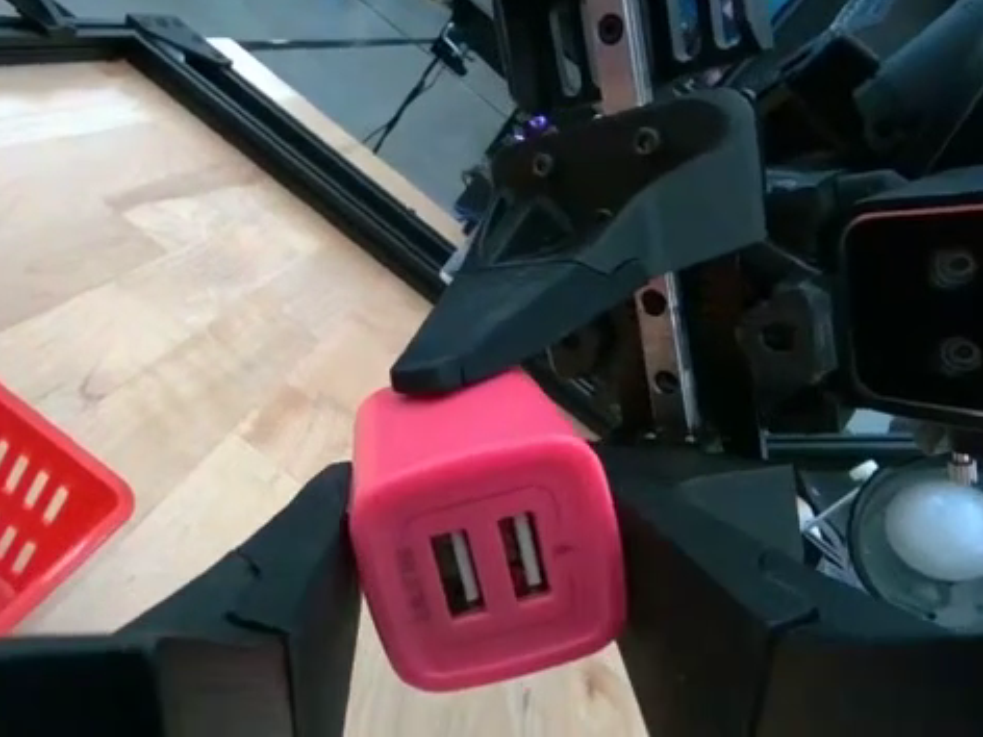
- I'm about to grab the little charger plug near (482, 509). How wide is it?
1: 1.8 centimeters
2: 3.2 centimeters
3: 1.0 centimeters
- 2
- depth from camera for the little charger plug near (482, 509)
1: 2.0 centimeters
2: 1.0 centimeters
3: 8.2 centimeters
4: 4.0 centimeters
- 3
